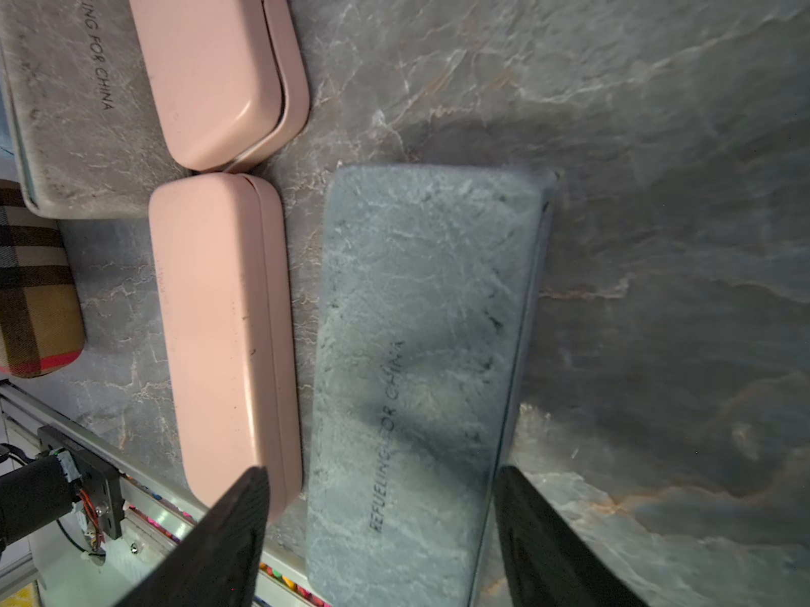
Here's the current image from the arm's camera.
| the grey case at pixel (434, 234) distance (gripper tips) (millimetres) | 68 |
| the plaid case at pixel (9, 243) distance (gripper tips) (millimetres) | 358 |
